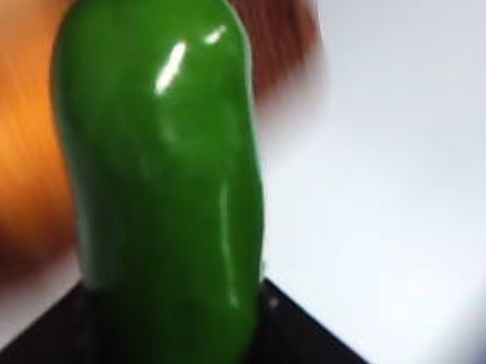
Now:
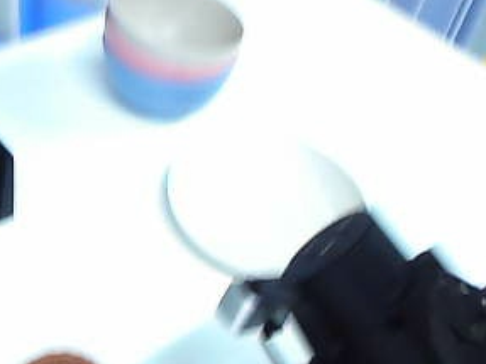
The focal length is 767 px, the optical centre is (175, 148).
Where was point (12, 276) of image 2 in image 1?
out of view
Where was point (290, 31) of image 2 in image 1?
out of view
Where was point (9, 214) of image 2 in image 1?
out of view
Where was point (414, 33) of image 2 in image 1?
out of view
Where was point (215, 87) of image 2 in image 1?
out of view
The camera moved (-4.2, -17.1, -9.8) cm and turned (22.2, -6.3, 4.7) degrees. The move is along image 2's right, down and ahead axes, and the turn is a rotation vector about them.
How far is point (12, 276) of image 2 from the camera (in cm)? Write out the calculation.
Same point in image 1: out of view, so can't triangulate
Depth by eye ≈ 66.2 cm
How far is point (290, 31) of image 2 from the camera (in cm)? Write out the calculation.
Same point in image 1: out of view, so can't triangulate
Depth by eye ≈ 102.5 cm
